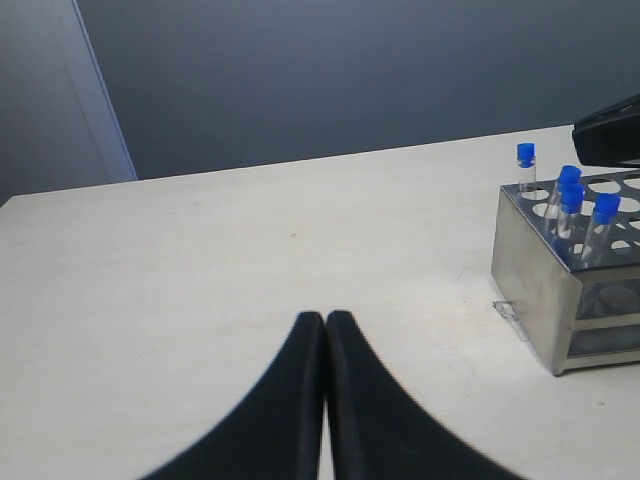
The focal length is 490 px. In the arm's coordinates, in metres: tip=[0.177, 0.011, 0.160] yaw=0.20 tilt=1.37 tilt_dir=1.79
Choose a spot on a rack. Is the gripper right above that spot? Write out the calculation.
Rack: at (530, 271)
Going straight down, the gripper lands: below the picture
Gap right in the picture ≈ 0.140 m
Gap up in the picture ≈ 0.198 m
Picture right, in the arm's axes = (cos(yaw), sin(yaw)) = (cos(0.20), sin(0.20)) = (0.980, 0.199)
Picture up, in the arm's axes = (-sin(yaw), cos(yaw)) = (-0.199, 0.980)
Move = gap right × picture right + gap up × picture up = 0.140 × (0.980, 0.199) + 0.198 × (-0.199, 0.980) = (0.098, 0.222) m
Target = tip + move = (0.177, 0.011) + (0.098, 0.222) = (0.275, 0.233) m
Distance to move = √(0.098² + 0.222²) = 0.243 m
Lined up (within 0.02 m)? 0.243 ≥ 0.02, so no
